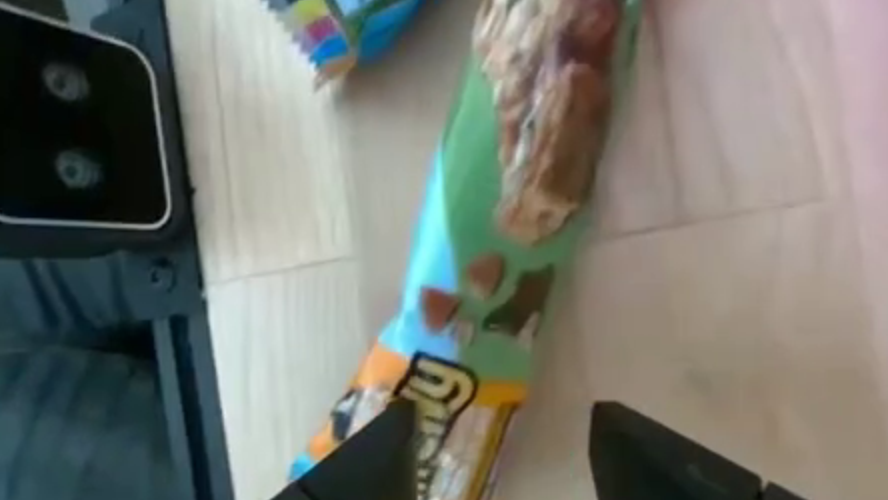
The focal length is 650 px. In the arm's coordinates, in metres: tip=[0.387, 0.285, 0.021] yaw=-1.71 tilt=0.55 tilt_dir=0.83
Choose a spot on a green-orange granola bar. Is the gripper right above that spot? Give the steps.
Green-orange granola bar: pixel (493, 253)
Where the gripper would land: (519, 418)
Error right in the image ≈ -0.001 m
Error up in the image ≈ 0.028 m
Image right, in the arm's axes = (cos(yaw), sin(yaw)) = (cos(-1.71), sin(-1.71)) = (-0.139, -0.990)
Image up, in the arm's axes = (-sin(yaw), cos(yaw)) = (0.990, -0.139)
Move = error right × image right + error up × image up = -0.001 × (-0.139, -0.990) + 0.028 × (0.990, -0.139) = (0.028, -0.003) m
Goal = tip + move = (0.387, 0.285) + (0.028, -0.003) = (0.415, 0.282) m
Length of the move = √(0.028² + (-0.003)²) = 0.028 m
Lined up (within 0.02 m)? 0.028 ≥ 0.02, so no
